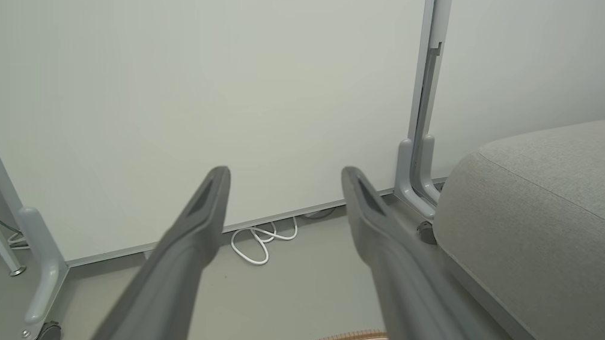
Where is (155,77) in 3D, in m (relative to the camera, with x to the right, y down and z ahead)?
(-0.299, -0.190, 0.575)

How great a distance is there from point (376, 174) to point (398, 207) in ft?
0.467

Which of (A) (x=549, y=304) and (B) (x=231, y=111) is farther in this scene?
(B) (x=231, y=111)

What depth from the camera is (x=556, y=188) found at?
1.431 feet

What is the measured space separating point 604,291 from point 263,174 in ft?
2.091

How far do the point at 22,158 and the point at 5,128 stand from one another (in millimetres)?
67

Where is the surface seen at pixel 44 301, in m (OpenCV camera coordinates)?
(-0.549, 0.284, 0.599)

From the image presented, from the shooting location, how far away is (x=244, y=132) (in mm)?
689

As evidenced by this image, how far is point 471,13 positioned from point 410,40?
186mm

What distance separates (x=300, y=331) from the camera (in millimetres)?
617

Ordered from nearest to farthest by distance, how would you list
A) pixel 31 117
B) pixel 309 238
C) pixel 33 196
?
1. pixel 31 117
2. pixel 33 196
3. pixel 309 238

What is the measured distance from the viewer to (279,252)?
2.674ft

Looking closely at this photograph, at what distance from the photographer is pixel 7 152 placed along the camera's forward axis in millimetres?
549

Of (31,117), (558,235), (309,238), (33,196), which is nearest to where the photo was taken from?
(558,235)

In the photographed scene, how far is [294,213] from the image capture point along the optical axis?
0.848 metres

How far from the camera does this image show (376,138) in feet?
2.698

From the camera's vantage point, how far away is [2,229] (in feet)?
2.534

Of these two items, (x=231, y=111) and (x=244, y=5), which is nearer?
(x=244, y=5)

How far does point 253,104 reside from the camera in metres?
0.667

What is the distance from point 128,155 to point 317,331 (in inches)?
21.74

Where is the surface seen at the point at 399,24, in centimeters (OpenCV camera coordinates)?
(23.4, -35.3, 68.9)

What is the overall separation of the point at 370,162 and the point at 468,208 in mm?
328

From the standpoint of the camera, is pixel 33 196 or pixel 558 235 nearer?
pixel 558 235
